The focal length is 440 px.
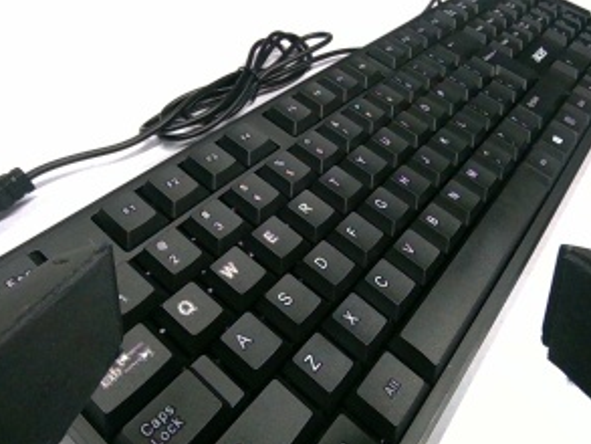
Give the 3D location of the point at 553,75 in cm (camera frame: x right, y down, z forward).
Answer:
(15.8, -8.9, 26.8)

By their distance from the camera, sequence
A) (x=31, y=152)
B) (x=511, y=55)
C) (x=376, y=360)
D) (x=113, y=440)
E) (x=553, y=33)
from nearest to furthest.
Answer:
(x=113, y=440), (x=376, y=360), (x=31, y=152), (x=511, y=55), (x=553, y=33)

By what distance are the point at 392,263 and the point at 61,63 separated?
196 millimetres

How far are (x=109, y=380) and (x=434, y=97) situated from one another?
19.2cm

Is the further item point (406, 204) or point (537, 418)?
point (406, 204)

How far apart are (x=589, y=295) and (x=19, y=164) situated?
0.198 metres

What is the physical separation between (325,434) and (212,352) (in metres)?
0.039

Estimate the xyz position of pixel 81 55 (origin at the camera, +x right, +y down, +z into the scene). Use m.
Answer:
(-0.114, -0.089, 0.233)

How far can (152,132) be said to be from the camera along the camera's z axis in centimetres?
19.0

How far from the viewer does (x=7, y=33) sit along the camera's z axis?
0.772 feet

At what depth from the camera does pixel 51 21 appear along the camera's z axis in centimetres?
25.0

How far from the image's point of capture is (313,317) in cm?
13.5

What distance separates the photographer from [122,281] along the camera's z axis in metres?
0.131

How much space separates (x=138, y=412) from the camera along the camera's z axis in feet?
0.371

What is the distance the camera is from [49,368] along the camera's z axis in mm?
63

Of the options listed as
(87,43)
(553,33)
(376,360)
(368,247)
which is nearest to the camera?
(376,360)

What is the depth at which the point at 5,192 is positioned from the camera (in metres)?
0.158

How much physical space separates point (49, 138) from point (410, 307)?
0.546 feet

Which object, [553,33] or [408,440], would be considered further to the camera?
[553,33]

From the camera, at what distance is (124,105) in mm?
213

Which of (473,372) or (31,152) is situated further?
(31,152)

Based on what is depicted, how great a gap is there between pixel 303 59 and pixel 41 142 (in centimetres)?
14.3

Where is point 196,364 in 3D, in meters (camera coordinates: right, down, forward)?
(-0.027, 0.039, 0.119)
